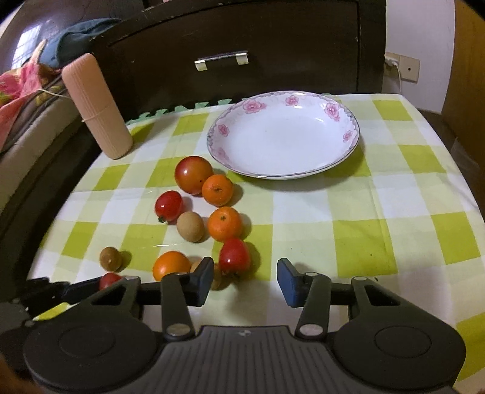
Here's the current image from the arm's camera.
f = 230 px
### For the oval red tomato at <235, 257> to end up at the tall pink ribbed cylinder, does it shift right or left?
left

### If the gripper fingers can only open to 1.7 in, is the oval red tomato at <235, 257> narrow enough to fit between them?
yep

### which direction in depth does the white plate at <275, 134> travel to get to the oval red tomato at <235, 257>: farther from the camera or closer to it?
closer

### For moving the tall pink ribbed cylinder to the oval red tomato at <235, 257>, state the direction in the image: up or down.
down

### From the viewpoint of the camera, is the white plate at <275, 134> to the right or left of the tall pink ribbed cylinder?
right

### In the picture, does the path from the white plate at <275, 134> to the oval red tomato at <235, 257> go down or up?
down

